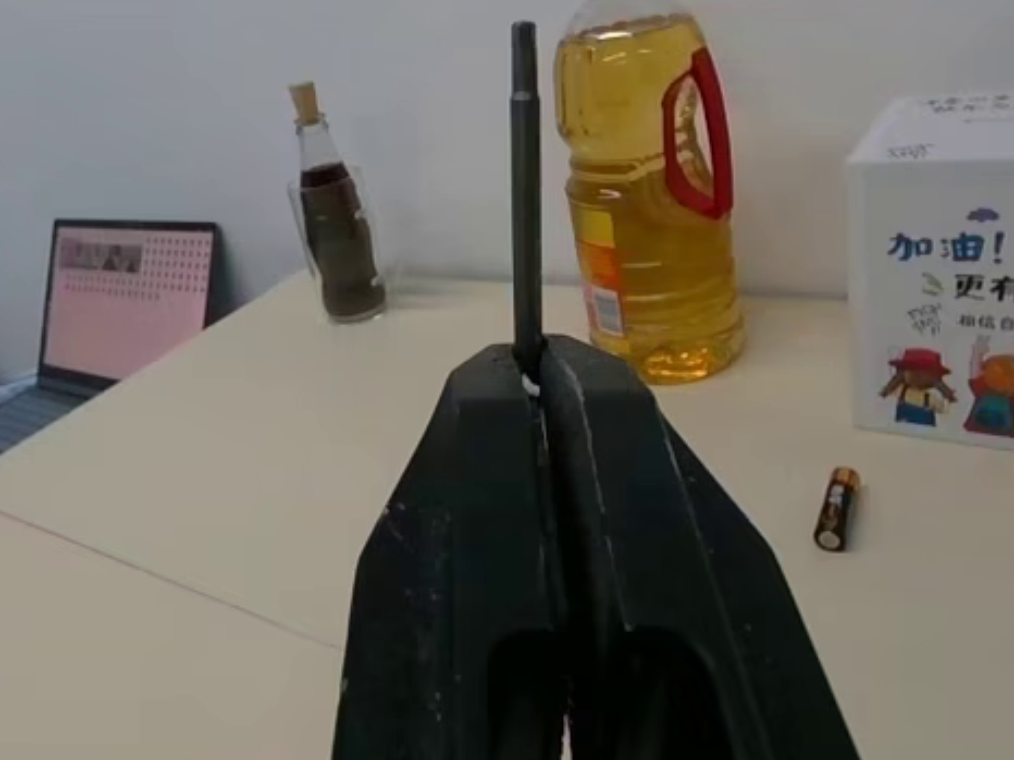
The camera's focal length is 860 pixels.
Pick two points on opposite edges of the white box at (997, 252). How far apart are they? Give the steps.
Actual size ≈ 18.8 cm
Edge pixels: (997, 94), (997, 447)
Size in pixels = 447 - 94 = 353 px
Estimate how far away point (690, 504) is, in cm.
6.8
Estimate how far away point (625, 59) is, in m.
0.48
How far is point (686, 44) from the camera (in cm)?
48.0
